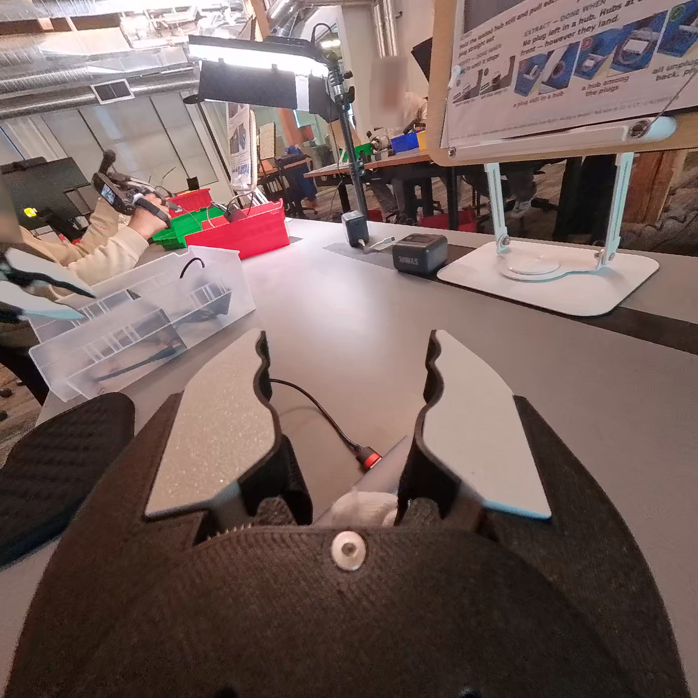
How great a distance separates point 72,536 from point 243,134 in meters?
1.28

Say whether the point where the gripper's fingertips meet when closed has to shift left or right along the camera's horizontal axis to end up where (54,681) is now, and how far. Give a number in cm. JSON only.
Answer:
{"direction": "left", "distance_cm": 4.0}

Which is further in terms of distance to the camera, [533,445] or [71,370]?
[71,370]

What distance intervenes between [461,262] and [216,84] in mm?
684

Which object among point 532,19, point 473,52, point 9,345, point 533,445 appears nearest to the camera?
point 533,445

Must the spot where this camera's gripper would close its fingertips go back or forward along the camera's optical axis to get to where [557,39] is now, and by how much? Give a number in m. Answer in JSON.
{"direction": "forward", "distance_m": 0.124}

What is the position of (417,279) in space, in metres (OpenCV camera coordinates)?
(0.111, -0.112, 0.472)

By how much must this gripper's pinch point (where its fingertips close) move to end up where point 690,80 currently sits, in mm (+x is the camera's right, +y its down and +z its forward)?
(248, -187, 68)

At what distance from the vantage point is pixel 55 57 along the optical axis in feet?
13.08

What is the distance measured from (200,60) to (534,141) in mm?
758

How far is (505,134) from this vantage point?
32.8cm

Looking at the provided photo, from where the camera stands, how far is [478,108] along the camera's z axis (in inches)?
13.66

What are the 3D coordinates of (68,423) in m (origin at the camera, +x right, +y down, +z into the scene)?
(-0.326, 0.086, 0.340)

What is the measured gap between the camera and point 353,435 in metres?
0.26

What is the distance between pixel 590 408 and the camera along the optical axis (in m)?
0.23

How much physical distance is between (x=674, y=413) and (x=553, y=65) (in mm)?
323

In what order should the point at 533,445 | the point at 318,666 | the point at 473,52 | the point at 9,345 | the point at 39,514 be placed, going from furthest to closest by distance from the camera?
the point at 9,345, the point at 473,52, the point at 39,514, the point at 533,445, the point at 318,666

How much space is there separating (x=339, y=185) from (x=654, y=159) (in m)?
2.48

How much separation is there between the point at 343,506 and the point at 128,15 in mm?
6578

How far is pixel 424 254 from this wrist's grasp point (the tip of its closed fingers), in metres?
0.35

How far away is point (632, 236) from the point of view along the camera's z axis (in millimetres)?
1829

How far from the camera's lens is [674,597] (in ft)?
0.46

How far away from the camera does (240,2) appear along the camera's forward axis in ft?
12.79

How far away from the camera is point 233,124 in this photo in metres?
1.10

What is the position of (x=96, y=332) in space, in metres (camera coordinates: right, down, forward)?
(-0.315, -0.020, 0.365)

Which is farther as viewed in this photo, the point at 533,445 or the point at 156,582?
the point at 533,445
